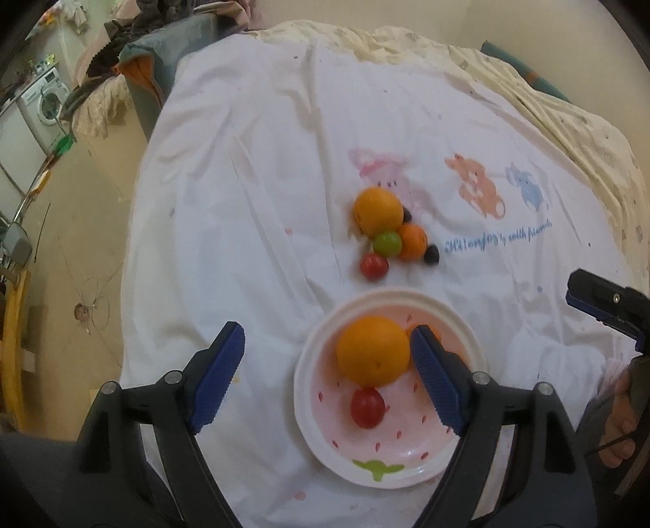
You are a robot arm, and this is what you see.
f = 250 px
Question: What depth would a depth sensor at the camera report for pixel (x=335, y=301)?
(A) 246 millimeters (B) 144 millimeters
Answer: A

Question: How far apart, point to point, are pixel (x=335, y=301) and pixel (x=219, y=293)?
(A) 73 millimeters (B) 113 millimeters (C) 47 millimeters (D) 174 millimeters
Answer: B

Question: How big is the depth gap between pixel (x=524, y=341) and pixel (x=311, y=446)?
(A) 85 millimeters (B) 177 millimeters (C) 41 millimeters
Answer: A

Question: does pixel (x=202, y=141) exceed 700 millimeters in distance from the camera
(A) No (B) Yes
Answer: A

